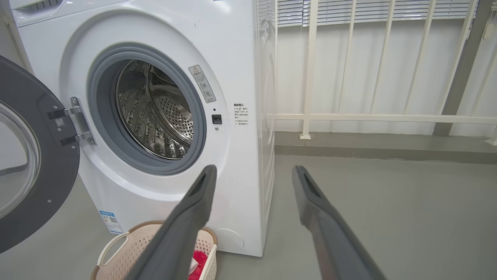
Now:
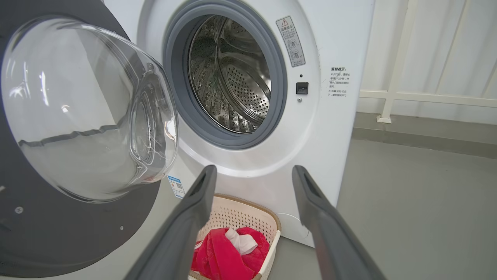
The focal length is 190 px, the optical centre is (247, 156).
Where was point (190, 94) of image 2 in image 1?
[119, 126]
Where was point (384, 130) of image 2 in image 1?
[305, 145]
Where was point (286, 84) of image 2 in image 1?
[204, 116]
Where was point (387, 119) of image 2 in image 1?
[307, 136]
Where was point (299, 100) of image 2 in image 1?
[216, 128]
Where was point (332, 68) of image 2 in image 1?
[234, 104]
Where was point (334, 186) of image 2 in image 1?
[255, 199]
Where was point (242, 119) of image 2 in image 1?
[179, 146]
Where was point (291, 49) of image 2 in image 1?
[204, 90]
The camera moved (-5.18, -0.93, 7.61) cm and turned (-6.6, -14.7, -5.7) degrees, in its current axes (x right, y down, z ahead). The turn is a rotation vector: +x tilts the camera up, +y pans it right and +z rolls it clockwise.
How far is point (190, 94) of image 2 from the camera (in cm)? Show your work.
Match in image 1: (119, 126)
Lens distortion: small
With the camera's turn undone = (119, 126) rotated by (6.6, 14.7, 5.7) degrees = (182, 99)
Parallax in x = 182 - 190 = -8 px, too small to triangulate
Depth by eye ≈ 58.1 cm
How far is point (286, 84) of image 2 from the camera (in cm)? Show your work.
Match in image 1: (204, 116)
Lens distortion: small
With the camera's turn undone = (204, 116) rotated by (6.6, 14.7, 5.7) degrees = (258, 92)
Parallax in x = 258 - 286 = -28 px
Pixels from centre = 258 - 247 = 11 px
Depth = (focal length × move right - pixels from centre × move ahead) / parallax = (190 × (-5.18) - 11 × 7.61) / (-28) = (-984.2 - 83.71) / (-28) = -1067.91 / (-28) = 38.1 cm
